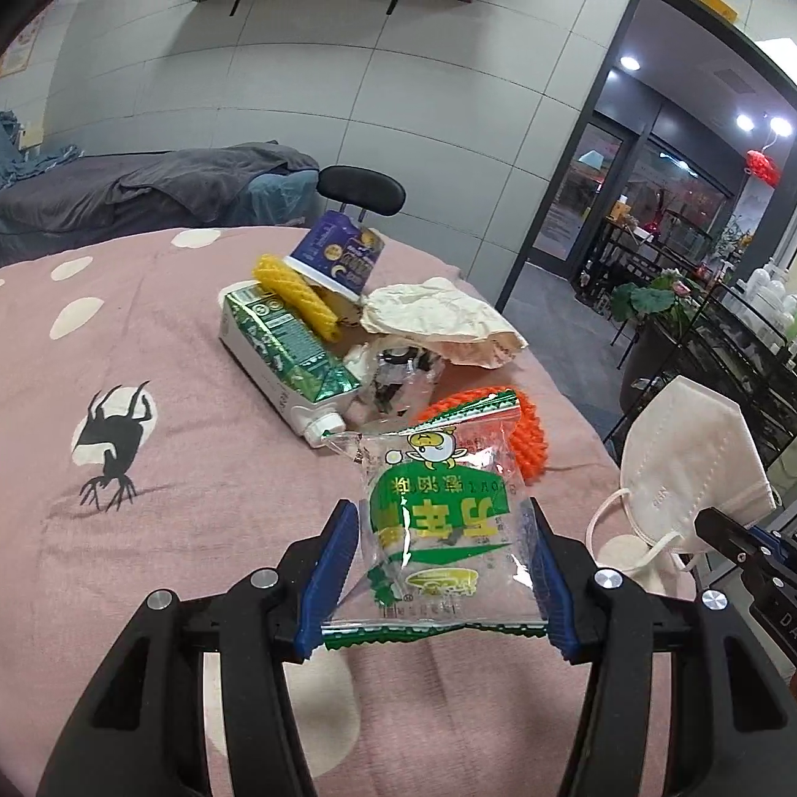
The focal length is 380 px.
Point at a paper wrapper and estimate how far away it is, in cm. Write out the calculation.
Location: (436, 316)
Edges: (373, 292), (523, 348)
Size in pixels = sqrt((523 - 373)^2 + (348 - 292)^2) = 160 px
Physical size: about 13.6 cm
Depth = focal length * physical size / size in pixels = 380 * 13.6 / 160 = 32.3 cm
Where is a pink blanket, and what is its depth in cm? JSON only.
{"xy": [200, 482], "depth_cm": 17.1}
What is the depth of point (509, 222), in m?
1.188
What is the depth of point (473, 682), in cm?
13.1
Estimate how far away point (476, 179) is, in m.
1.105
